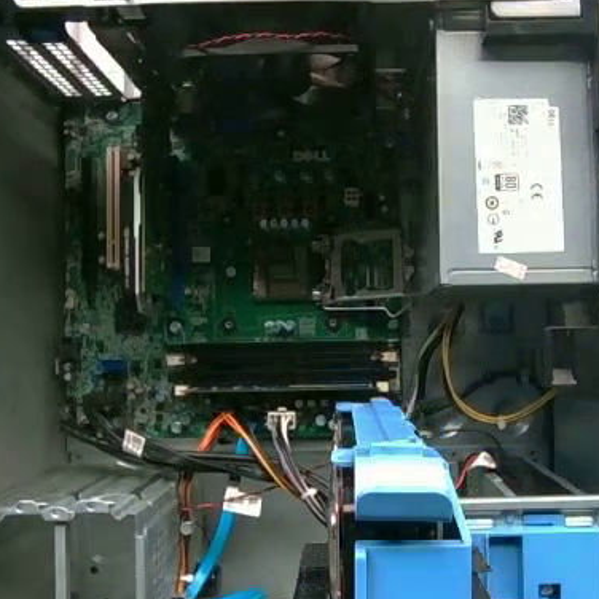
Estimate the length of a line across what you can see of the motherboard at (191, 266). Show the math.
True size ~ 24.7 cm
Endpoints: (68, 268), (407, 264)
Apparent size = sqrt((407 - 68)**2 + (268 - 264)**2) = 339 px
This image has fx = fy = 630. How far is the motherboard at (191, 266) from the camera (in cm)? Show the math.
Distance = focal length * true size / apparent size = 630 * 24.7 / 339 = 45.9 cm
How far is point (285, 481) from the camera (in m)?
0.402
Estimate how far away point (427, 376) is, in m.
0.460
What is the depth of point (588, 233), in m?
0.315
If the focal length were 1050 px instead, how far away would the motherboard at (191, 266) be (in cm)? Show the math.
Distance = focal length * true size / apparent size = 1050 * 24.7 / 339 = 76.5 cm
